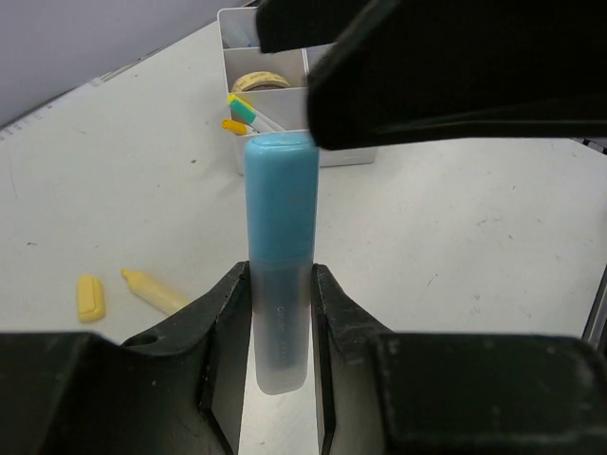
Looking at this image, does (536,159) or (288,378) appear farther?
(536,159)

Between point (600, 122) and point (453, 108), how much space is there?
2.7 cm

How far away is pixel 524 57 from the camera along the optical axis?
6.3 centimetres

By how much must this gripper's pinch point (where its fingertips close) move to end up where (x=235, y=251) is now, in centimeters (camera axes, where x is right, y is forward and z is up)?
(-6.3, 26.9, -0.6)

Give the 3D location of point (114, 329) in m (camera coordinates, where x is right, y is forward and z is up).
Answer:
(-0.180, 0.366, -0.097)

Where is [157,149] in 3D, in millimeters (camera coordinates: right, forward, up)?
(-184, 494, 109)

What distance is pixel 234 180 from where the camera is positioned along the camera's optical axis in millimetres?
473

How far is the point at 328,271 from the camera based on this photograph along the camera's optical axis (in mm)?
133

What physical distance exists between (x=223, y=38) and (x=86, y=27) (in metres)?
0.250

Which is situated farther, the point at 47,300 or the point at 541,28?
the point at 47,300

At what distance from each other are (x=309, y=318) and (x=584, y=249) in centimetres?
45.2

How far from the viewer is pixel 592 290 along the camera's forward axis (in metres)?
0.416

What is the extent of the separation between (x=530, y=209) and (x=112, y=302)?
50.8cm

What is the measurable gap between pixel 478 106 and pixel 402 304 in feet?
1.157

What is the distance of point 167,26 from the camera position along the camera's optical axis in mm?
643

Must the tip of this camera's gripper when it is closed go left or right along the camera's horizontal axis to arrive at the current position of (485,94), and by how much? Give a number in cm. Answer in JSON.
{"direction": "right", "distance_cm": 3.9}

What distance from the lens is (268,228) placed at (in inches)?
4.84

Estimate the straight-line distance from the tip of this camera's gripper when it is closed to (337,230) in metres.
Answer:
0.297

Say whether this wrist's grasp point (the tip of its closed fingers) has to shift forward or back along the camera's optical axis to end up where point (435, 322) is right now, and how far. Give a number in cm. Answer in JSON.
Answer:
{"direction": "forward", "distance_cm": 23.7}

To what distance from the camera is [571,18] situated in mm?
60

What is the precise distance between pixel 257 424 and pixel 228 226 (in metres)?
0.212

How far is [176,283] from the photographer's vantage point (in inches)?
15.54

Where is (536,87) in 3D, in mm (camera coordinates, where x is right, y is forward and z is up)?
(44, 67, 26)

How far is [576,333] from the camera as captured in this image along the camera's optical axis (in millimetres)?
389

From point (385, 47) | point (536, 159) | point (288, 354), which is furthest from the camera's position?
point (536, 159)

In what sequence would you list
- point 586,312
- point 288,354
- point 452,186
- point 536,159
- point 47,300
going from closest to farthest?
point 288,354 → point 47,300 → point 586,312 → point 452,186 → point 536,159
